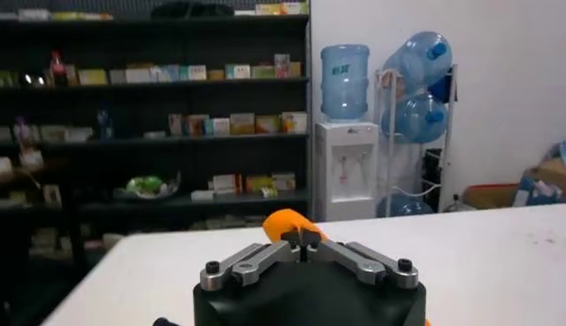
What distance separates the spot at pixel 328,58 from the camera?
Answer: Around 153.4 cm.
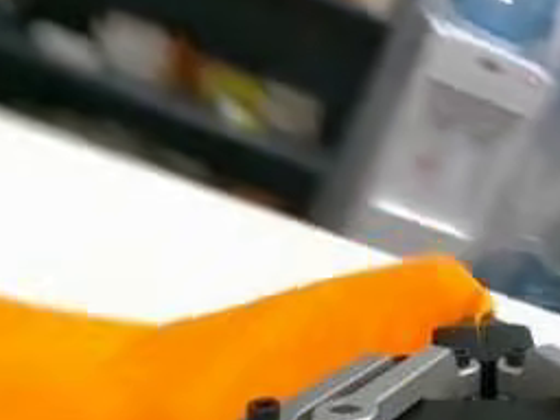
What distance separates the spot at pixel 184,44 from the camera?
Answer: Around 181.4 cm.
